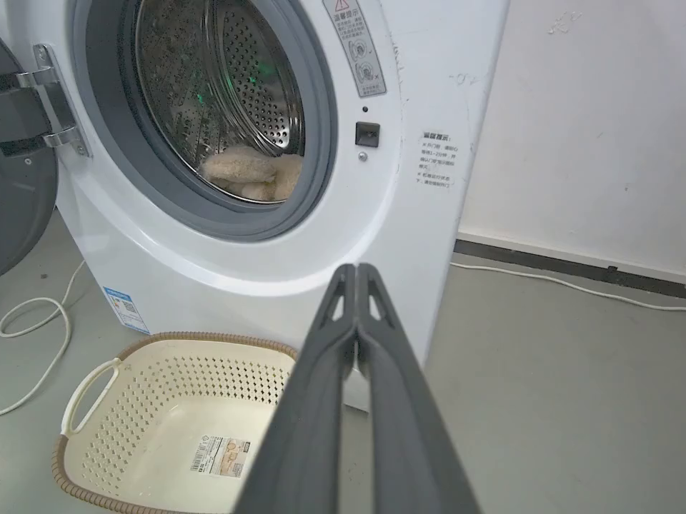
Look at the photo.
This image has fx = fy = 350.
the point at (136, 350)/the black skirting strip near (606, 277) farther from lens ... the black skirting strip near (606, 277)
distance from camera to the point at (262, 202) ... 56 cm
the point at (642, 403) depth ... 64 cm
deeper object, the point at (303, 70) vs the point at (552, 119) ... the point at (552, 119)
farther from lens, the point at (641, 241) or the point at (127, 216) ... the point at (641, 241)
